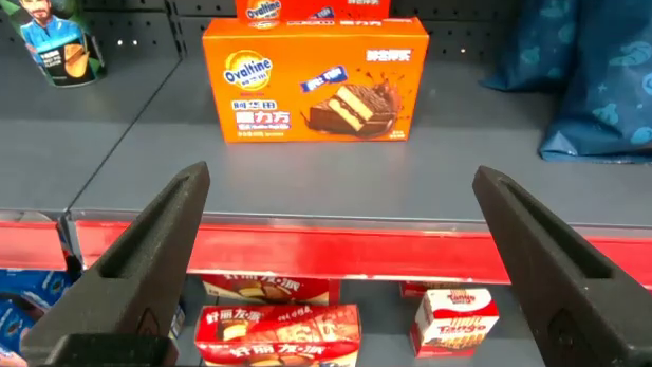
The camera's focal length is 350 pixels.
farther from camera (point (88, 63) vs the orange box at pixel (314, 79)): point (88, 63)
point (186, 24) ↔ the orange box at pixel (314, 79) distance (cm): 28.0
depth order point (477, 315) vs point (54, 74) - farther: point (477, 315)
point (186, 24) observed depth (cm): 46.2
farther target (point (484, 21), point (616, 252)): point (484, 21)
camera depth of point (237, 114) (cm): 30.9
